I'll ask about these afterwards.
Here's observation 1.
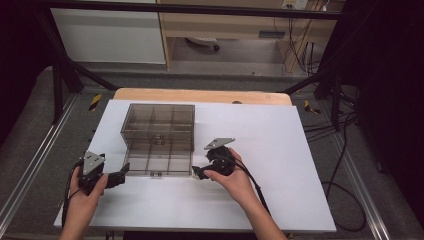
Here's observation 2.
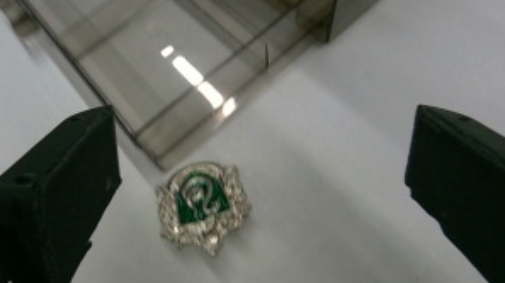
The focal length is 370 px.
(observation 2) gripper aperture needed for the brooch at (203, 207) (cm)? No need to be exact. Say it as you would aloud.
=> Three centimetres
